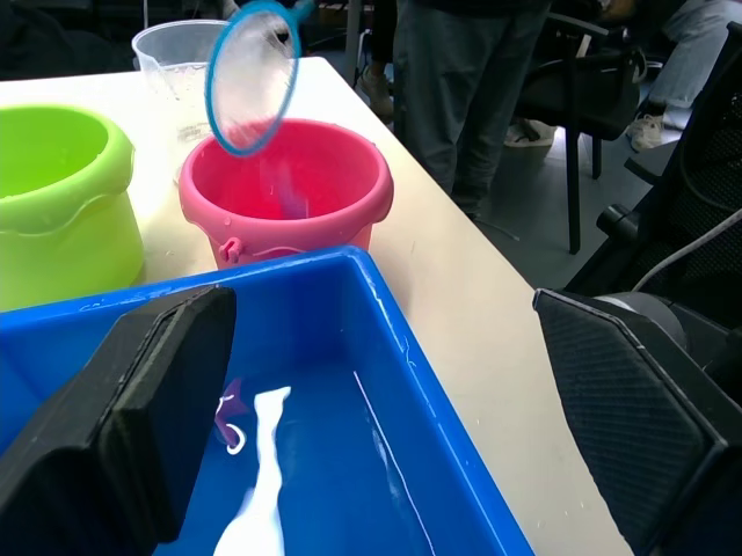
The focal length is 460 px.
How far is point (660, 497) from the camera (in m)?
0.063
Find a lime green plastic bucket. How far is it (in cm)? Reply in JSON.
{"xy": [71, 242], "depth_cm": 22.4}
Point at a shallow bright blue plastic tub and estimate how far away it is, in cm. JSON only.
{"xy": [387, 477], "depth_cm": 18.7}
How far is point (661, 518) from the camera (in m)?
0.062
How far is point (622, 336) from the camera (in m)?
0.069
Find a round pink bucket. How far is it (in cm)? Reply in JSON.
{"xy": [315, 190], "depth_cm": 29.0}
